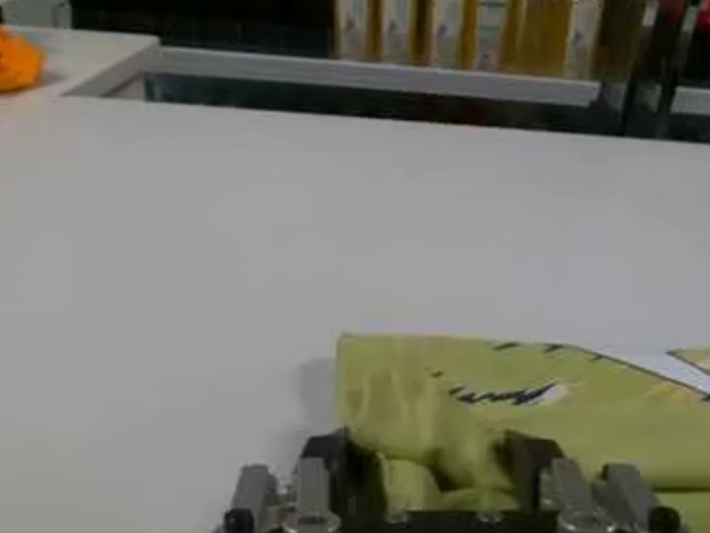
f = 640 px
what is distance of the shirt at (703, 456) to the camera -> 23.5 cm
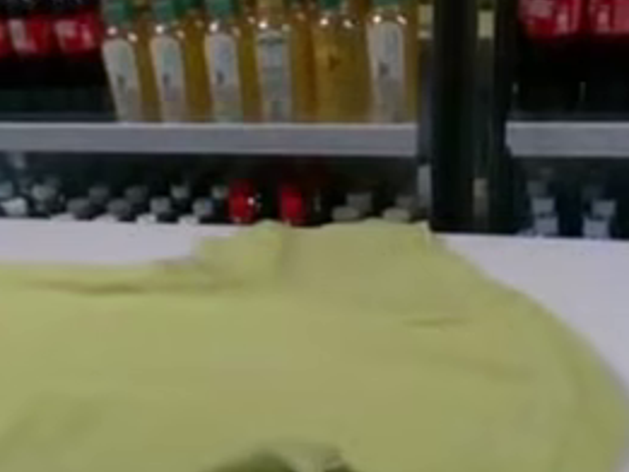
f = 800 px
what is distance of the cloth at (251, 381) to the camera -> 36.9 cm
